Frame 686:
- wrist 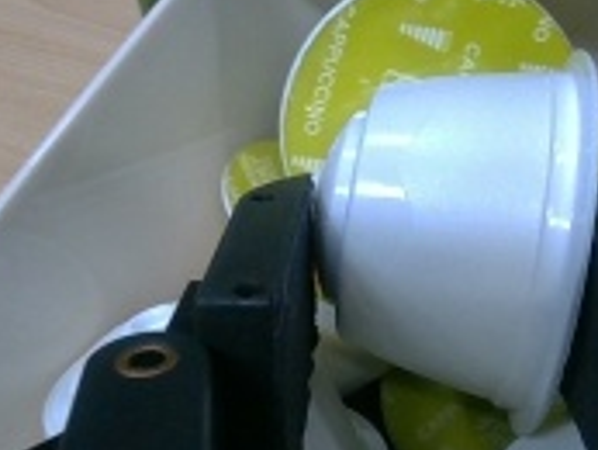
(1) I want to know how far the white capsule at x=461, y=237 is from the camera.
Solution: Roughly 3.4 in.
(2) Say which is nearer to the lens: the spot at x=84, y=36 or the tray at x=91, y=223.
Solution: The tray at x=91, y=223.
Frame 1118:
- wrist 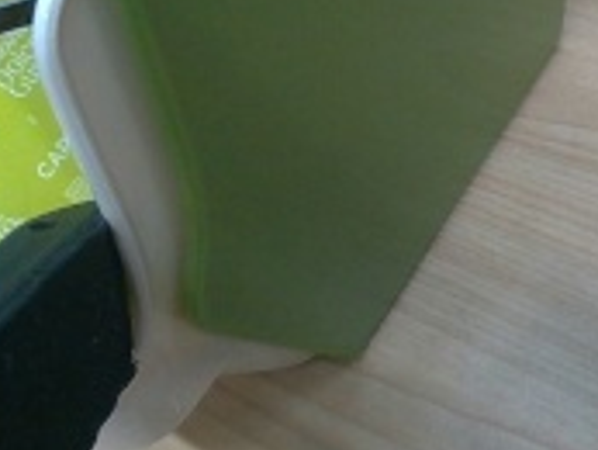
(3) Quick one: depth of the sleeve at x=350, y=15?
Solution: Roughly 4.4 in.
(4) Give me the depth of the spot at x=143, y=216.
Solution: Roughly 3.4 in.
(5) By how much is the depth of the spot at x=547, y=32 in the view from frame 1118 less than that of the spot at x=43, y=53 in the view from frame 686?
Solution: 4.5 in.
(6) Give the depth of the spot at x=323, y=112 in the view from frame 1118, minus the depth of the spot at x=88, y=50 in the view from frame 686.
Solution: -7.7 in.
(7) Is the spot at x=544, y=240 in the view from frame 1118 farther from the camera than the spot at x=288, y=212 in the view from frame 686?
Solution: Yep.
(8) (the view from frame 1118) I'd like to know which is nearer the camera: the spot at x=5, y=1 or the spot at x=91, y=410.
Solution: The spot at x=91, y=410.
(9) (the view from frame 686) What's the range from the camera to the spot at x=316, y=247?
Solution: Roughly 3.8 in.
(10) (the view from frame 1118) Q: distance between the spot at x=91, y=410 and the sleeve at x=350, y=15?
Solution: Roughly 2.6 in.
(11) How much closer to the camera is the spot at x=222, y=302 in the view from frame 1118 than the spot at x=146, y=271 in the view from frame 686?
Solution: 1.2 in.
